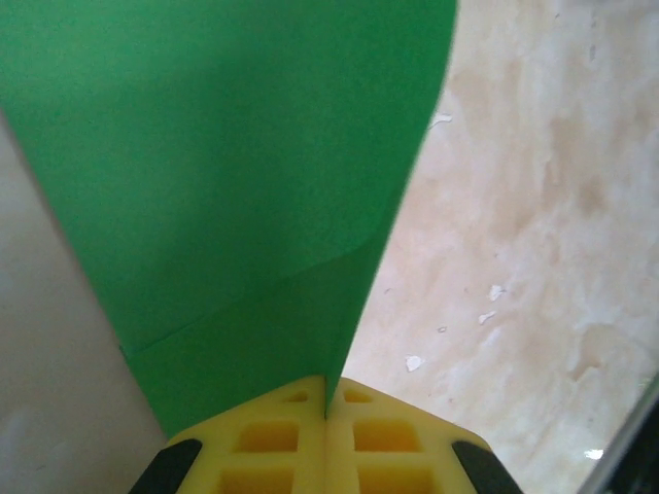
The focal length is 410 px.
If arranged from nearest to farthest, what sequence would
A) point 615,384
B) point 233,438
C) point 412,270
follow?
point 233,438
point 412,270
point 615,384

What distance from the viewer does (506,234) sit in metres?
0.155

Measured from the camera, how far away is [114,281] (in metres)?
0.079

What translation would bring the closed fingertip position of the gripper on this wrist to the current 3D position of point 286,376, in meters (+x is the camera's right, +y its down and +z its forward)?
(-0.010, -0.003, 0.008)

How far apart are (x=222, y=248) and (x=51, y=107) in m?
0.041

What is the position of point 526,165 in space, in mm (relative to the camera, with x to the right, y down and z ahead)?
(81, -34, 159)

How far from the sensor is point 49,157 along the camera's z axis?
0.234ft

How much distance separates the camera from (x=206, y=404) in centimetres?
9.2

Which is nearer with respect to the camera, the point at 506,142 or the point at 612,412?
the point at 506,142

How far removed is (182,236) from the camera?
0.086 metres

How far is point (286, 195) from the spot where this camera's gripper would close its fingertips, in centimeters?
4.9

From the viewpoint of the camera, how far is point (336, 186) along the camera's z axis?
10.7cm

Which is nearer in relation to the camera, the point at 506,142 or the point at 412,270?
the point at 412,270

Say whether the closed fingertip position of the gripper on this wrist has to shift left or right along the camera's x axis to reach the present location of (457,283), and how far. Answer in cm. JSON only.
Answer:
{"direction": "right", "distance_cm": 4.6}

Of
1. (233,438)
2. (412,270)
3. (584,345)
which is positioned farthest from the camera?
(584,345)

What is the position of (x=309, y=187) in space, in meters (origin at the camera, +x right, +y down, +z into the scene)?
(-0.003, -0.016, 0.102)

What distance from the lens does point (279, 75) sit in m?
0.094

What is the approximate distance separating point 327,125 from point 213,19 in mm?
35

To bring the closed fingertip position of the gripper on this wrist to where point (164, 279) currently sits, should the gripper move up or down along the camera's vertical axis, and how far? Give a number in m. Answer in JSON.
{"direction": "up", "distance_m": 0.028}

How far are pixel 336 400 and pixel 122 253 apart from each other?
5.1 cm

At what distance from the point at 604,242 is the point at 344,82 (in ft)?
0.583

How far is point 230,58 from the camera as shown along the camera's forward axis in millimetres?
87

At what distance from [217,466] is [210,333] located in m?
0.037

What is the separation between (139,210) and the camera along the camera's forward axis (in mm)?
80

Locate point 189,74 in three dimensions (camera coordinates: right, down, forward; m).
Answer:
(-0.027, -0.036, 0.083)

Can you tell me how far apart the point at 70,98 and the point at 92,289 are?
0.116 feet

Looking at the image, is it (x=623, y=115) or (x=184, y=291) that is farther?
(x=623, y=115)
